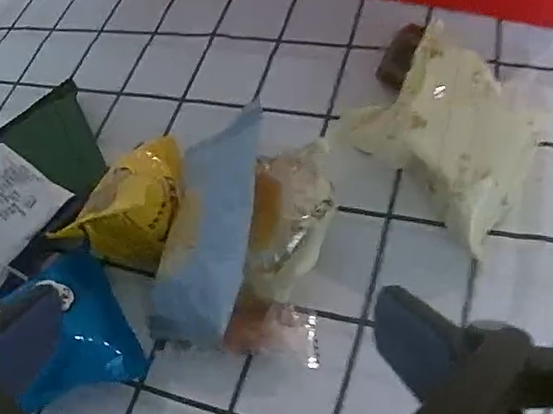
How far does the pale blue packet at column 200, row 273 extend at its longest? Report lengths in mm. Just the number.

85

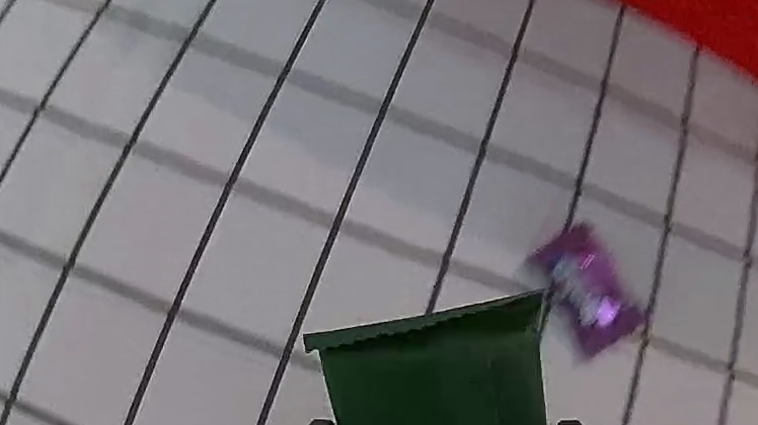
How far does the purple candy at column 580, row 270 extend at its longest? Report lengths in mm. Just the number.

42

